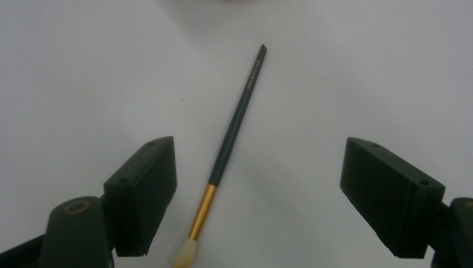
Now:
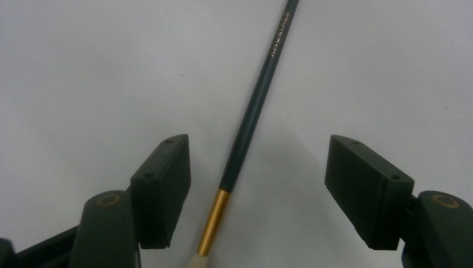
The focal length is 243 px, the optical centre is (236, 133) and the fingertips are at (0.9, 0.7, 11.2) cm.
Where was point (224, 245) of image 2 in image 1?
[212, 233]
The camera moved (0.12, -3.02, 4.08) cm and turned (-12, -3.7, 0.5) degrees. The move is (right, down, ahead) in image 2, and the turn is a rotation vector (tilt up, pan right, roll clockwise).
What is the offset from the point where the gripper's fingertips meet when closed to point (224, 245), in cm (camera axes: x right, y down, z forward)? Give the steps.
In image 1: (212, 233)
Lens distortion: small
Without the rotation = (212, 233) rotated by (12, 3.7, -0.5) degrees = (229, 177)
Shift in y = 177 - 245 = -68 px
Pixels from centre = 177 - 133 = 44 px
Depth = (focal length · move down - pixels from centre · move ahead) / shift = (243 · (-3.02) - 44 · 4.08) / (-68) = (-733.86 - 179.52) / (-68) = -913.38 / (-68) = 13.4 cm
Right of the camera = (x - centre x) · depth / focal length = (224 - 236) · 13.4 / 243 = -0.7 cm
Down from the camera = (y - centre y) · depth / focal length = (245 - 133) · 13.4 / 243 = 6.2 cm
From the fingertips = (right, down, depth) - fingertips = (-0.7, 6.2, 13.4) - (0.9, 0.7, 11.2) = (-1.6, 5.5, 2.2) cm
Between the fingers? no
